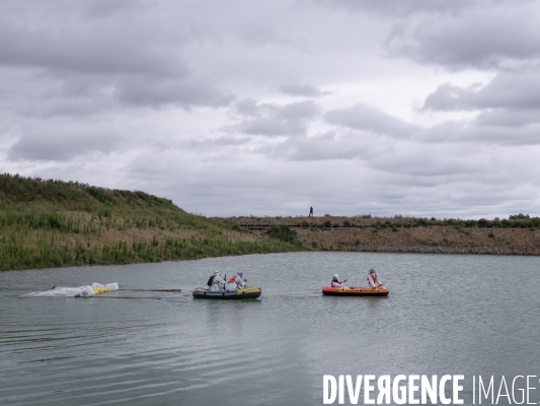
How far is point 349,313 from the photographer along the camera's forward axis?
26.6m

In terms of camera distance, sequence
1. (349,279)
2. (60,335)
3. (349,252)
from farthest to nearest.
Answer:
(349,252), (349,279), (60,335)

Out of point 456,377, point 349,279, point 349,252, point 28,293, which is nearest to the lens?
point 456,377

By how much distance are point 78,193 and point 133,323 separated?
4358 centimetres

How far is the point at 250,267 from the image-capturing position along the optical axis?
48.9 m

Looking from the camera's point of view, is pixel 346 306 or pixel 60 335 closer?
pixel 60 335

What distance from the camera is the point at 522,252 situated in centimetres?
7029

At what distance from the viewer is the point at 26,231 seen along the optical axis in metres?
43.9

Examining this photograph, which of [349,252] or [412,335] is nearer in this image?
[412,335]

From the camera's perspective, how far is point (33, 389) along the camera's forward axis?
1364 cm

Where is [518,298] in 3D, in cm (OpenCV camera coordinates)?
(1221, 471, 3186)

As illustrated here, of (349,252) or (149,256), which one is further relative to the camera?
(349,252)

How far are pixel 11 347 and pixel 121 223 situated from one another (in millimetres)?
38819

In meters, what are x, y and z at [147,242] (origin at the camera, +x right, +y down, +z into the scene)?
(-9.95, 3.17, 53.17)

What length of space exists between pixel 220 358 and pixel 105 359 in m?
2.90

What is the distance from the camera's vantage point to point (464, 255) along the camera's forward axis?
233 ft

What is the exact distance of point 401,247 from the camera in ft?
249

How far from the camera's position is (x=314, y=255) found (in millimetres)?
68172

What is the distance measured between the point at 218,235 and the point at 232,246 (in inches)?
165

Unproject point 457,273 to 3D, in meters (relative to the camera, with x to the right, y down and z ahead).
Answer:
(13.54, 5.09, 46.87)

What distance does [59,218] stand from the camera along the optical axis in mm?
48531

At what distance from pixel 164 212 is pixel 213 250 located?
1554 cm

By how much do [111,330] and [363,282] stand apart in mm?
22120
